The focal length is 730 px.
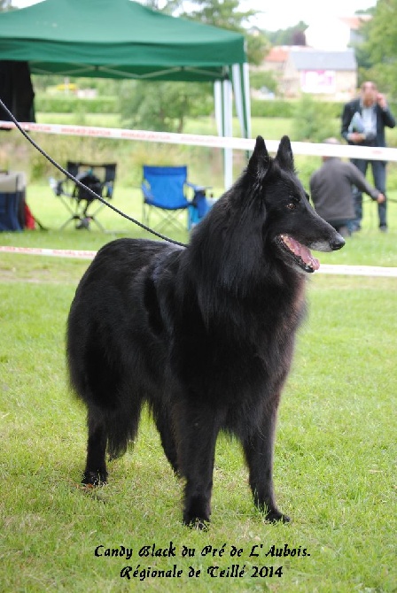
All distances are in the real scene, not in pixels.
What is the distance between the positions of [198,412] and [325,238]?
2.79 feet

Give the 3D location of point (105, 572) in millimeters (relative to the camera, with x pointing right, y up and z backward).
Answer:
(-336, -993, -2633)

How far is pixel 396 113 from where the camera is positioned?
2914 cm

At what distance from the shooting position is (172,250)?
10.8 feet

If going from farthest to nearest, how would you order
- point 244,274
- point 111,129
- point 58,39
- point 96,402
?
1. point 58,39
2. point 111,129
3. point 96,402
4. point 244,274

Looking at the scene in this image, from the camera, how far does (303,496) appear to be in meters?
3.31

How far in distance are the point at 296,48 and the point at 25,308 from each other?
7707 cm

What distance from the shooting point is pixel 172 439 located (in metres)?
3.54

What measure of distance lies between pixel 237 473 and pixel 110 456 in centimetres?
63

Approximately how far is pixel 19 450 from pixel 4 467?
184 mm

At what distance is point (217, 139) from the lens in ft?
22.3

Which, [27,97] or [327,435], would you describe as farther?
[27,97]

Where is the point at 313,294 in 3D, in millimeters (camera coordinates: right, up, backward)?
(1226, 24, -7820)

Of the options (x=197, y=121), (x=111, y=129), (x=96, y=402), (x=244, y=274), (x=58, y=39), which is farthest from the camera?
(x=197, y=121)

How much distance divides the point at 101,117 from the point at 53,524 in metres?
26.7

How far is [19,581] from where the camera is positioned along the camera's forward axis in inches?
99.7

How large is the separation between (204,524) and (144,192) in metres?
8.89

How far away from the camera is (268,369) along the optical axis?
2.90 meters

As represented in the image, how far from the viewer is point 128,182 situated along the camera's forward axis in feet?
64.8

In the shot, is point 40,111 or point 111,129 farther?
point 40,111

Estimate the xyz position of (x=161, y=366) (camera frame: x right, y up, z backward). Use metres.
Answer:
(-0.16, -0.30, -3.09)

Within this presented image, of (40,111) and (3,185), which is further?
(40,111)

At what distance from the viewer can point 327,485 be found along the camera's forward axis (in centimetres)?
342
